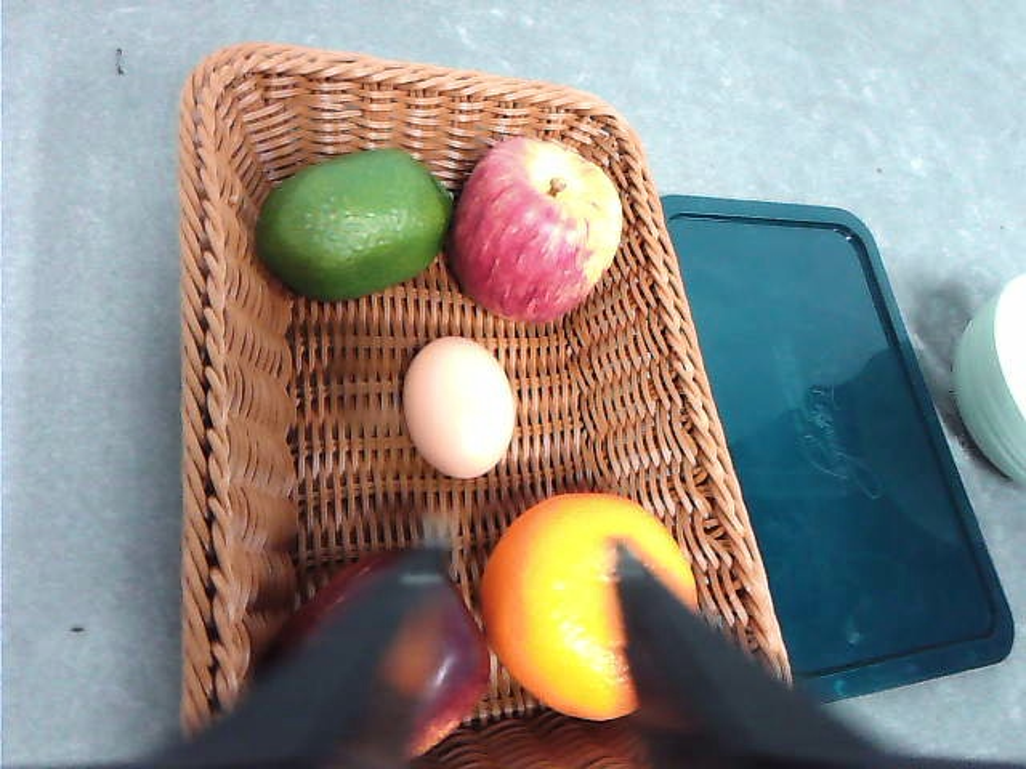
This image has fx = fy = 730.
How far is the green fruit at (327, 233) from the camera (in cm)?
29.3
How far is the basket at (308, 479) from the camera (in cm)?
28.1
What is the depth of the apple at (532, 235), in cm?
31.2
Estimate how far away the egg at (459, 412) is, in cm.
30.0
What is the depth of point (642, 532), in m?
0.261
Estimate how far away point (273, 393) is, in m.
0.278
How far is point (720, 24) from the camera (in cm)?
51.6
